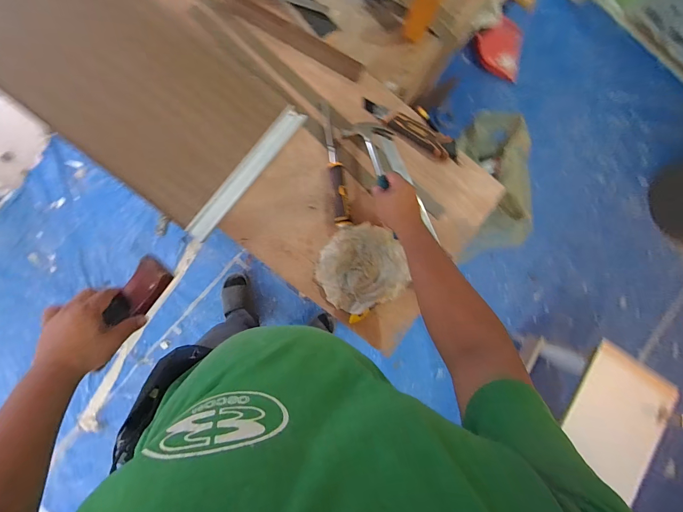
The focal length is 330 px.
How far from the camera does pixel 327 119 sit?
669 mm

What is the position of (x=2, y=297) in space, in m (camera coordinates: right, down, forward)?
(-1.238, 0.153, 1.214)

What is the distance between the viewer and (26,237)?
1.250m

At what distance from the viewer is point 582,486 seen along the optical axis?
0.279 metres

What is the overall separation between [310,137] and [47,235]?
4.010 feet

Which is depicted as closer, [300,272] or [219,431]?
[219,431]

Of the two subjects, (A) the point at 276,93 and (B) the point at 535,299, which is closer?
(A) the point at 276,93

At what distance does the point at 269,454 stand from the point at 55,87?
0.721m

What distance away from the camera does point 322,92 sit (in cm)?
69.5

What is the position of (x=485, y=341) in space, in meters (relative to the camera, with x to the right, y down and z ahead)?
(0.176, 0.104, 0.405)

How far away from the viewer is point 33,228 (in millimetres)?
1262

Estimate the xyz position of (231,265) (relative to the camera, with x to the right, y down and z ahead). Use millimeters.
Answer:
(-441, 40, 1331)

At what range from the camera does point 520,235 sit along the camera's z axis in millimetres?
932

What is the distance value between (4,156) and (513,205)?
1.812 metres

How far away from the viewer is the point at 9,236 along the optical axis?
4.061 ft

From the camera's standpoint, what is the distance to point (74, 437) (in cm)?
121.5

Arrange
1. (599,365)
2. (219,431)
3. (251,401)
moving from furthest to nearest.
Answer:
(599,365) > (251,401) > (219,431)

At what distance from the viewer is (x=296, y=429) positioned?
24.4cm

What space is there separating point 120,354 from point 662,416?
6.081 feet

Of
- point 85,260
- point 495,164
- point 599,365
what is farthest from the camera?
point 85,260

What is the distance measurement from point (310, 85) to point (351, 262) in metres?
0.377

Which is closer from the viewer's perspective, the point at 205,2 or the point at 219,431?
the point at 219,431

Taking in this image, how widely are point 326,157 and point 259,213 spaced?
17.6 centimetres
